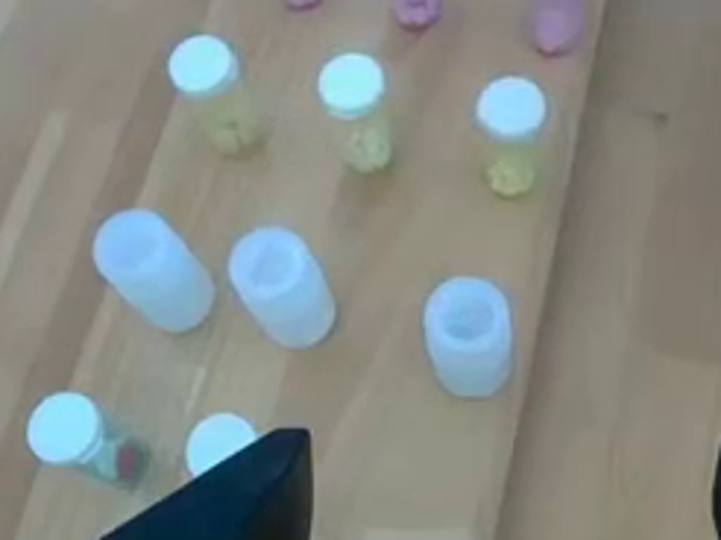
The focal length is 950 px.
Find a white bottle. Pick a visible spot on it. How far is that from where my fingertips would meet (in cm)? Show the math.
Where the fingertips would meet: pixel (516, 488), depth ≈ 11.0 cm
White bottle: pixel (148, 265), depth ≈ 37.2 cm
Forward = object depth - fingertip depth = 37.2 - 11.0 = 26.2 cm
Right of the fingertips ≈ -12.0 cm
Down from the fingertips ≈ -4.1 cm
Straight-line distance = √(forward² + right² + down²) = √(26.2² + (-12.0)² + (-4.1)²) = 29.1 cm
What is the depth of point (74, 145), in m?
0.514
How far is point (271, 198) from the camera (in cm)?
44.4
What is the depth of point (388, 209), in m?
0.438
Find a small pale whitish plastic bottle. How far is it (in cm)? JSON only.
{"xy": [206, 74], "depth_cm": 39.7}
